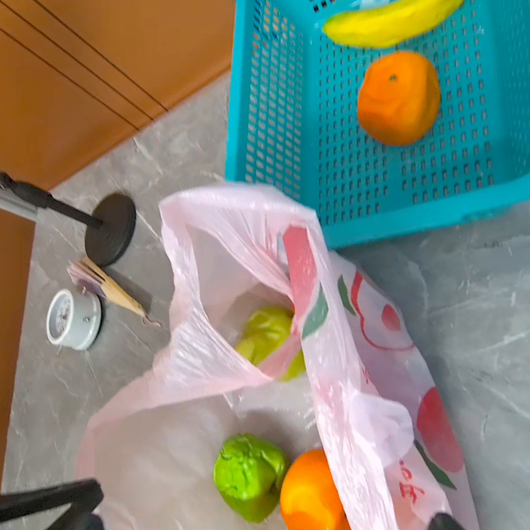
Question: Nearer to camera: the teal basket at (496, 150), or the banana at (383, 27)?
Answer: the teal basket

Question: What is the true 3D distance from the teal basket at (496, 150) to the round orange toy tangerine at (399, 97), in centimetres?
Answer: 9.4 centimetres

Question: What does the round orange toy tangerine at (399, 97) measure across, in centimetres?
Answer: 7.3 centimetres

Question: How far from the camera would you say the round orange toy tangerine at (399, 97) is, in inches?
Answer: 14.2 inches

